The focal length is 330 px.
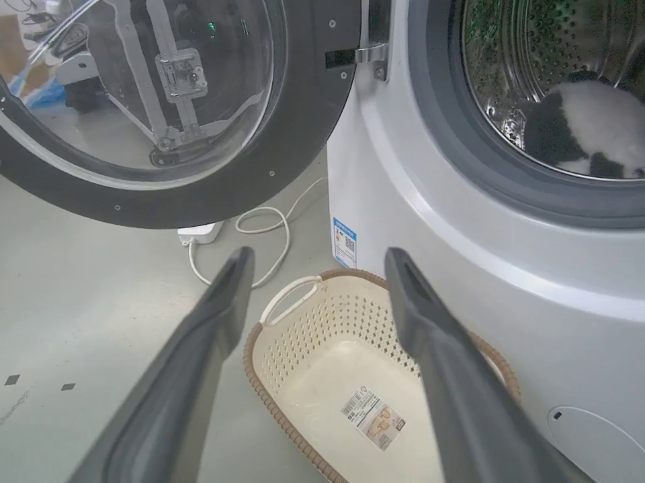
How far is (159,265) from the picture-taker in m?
0.790

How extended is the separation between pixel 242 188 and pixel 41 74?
243 mm

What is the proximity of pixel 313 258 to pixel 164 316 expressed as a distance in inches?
13.51

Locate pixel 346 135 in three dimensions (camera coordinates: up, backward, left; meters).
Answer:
(0.163, -0.506, -0.036)

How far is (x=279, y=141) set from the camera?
0.418 m

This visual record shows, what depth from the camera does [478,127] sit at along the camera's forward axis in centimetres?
40.8

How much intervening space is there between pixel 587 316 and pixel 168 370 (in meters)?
0.386

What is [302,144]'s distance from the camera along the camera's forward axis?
1.413ft

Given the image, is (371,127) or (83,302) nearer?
(371,127)

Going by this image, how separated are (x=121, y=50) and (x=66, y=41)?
52 millimetres

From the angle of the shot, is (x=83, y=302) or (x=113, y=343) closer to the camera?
(x=113, y=343)

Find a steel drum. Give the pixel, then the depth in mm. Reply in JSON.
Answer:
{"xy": [554, 61], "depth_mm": 518}

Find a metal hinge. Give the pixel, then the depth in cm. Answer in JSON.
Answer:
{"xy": [369, 54], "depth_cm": 39.2}

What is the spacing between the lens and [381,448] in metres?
0.460

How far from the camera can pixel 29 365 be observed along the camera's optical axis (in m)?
0.587

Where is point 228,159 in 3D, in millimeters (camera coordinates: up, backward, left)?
(104, -412, 119)

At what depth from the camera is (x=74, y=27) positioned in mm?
297

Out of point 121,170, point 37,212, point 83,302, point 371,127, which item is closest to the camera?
point 121,170

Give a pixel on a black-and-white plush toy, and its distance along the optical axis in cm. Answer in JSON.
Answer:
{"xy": [594, 135], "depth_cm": 43.0}

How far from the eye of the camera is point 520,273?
0.373 metres
